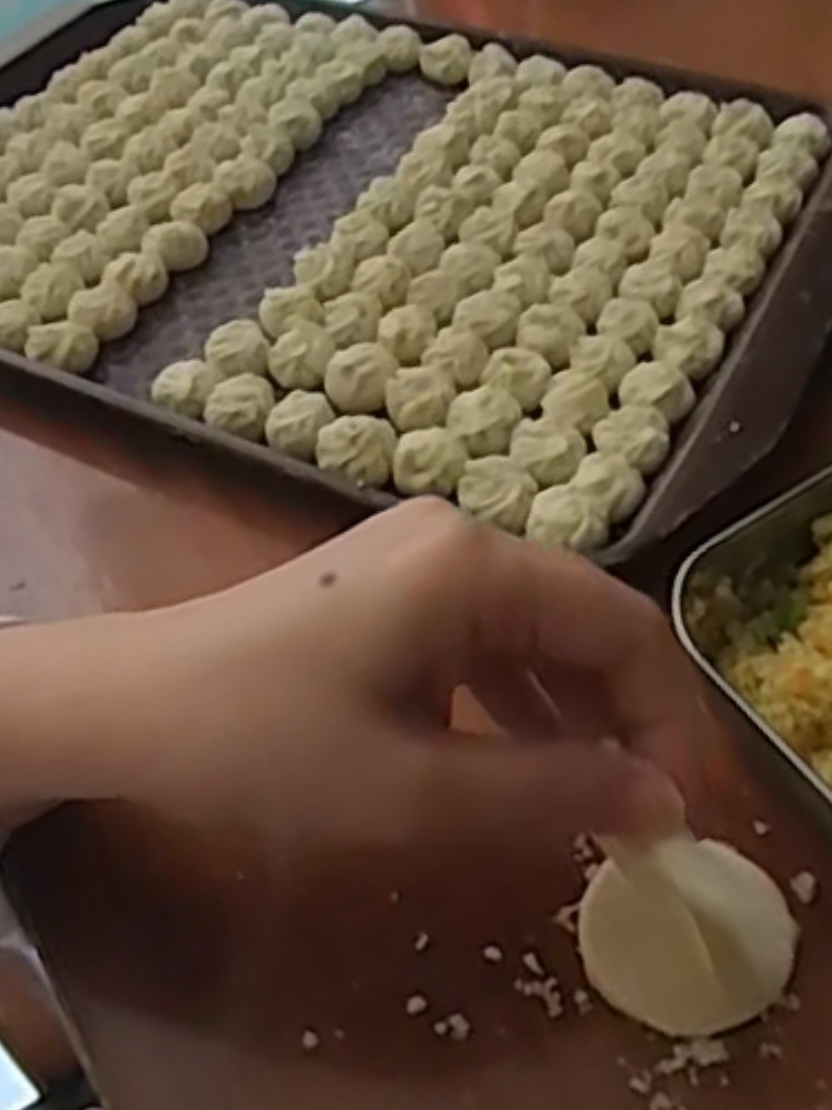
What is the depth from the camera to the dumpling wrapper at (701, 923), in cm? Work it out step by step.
Opposite edges: (577, 935), (799, 935)
True span across the line of sight ≈ 5.4 cm
Span in pixels = 799 - 577 = 222 px
Focal length ≈ 1270 px
Distance = focal length * true span / span in pixels = 1270 * 5.4 / 222 = 30.9 cm
